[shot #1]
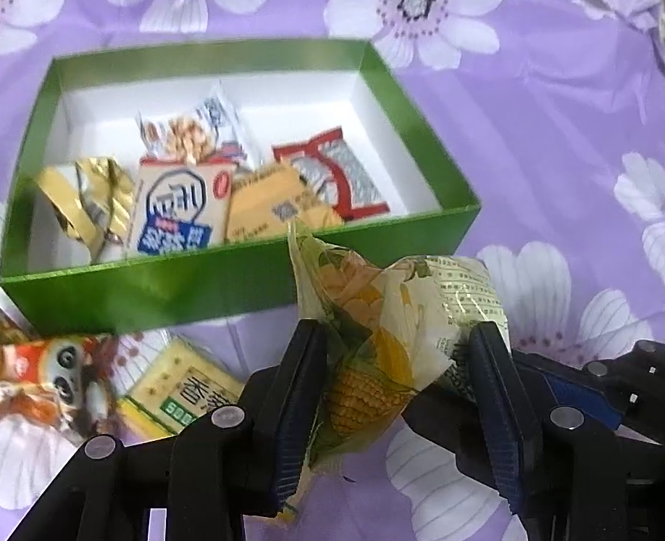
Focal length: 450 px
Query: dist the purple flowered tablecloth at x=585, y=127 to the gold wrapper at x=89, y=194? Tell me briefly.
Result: roughly 0.524 m
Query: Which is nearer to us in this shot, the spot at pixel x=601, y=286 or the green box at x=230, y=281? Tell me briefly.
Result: The green box at x=230, y=281 sits closer.
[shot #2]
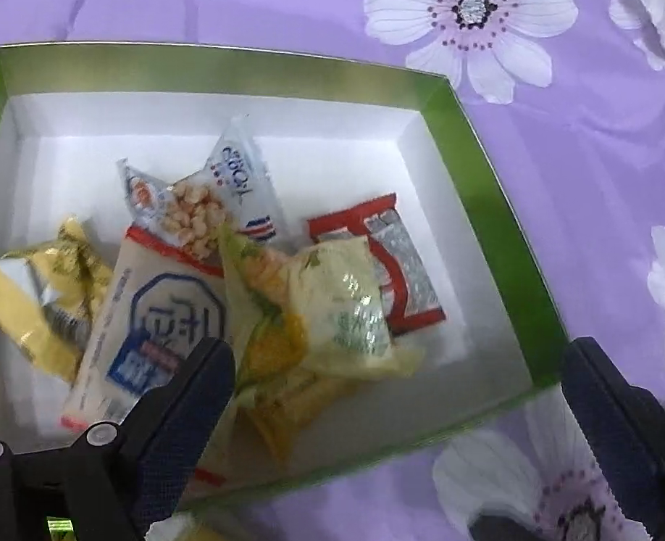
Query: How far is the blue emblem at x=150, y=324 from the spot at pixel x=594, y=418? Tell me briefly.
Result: Somewhere around 0.161 m.
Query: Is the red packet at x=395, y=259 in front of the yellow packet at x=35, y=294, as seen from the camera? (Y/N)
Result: N
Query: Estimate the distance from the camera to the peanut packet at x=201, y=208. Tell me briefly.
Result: Its depth is about 0.194 m.
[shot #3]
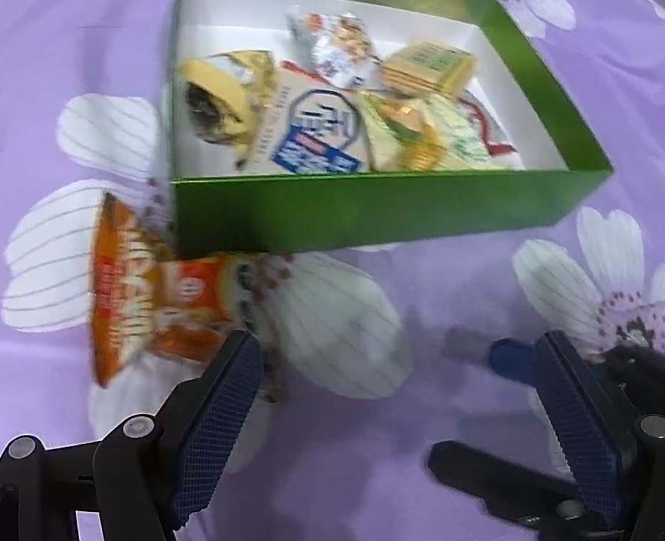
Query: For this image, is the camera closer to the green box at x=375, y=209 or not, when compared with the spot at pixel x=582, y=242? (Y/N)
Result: Y
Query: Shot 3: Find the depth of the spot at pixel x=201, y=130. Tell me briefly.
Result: The camera is 0.243 m from the spot at pixel x=201, y=130.
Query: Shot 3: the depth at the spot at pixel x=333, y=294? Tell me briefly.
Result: Looks like 0.238 m.
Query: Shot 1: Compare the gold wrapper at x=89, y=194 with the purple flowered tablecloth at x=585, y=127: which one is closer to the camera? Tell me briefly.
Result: The gold wrapper is in front.
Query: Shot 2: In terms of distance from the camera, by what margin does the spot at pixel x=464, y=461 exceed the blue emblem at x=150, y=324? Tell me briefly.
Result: The spot at pixel x=464, y=461 is 0.056 m farther back.
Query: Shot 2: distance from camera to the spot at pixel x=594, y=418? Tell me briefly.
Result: 0.084 m, roughly.
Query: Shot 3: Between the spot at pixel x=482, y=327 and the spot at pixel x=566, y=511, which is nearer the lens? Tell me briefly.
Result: The nearer one is the spot at pixel x=566, y=511.
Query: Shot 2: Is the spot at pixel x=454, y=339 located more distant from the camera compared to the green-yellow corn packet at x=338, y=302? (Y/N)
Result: Y
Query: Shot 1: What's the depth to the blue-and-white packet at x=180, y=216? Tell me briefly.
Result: About 0.255 m.
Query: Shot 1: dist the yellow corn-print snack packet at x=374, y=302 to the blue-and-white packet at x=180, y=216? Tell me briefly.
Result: Straight line: 0.181 m.
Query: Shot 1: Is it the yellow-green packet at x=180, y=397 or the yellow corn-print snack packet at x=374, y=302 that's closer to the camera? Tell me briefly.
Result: Pretty sure it's the yellow corn-print snack packet.
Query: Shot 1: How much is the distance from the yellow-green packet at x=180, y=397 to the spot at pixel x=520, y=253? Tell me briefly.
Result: Approximately 0.265 m.
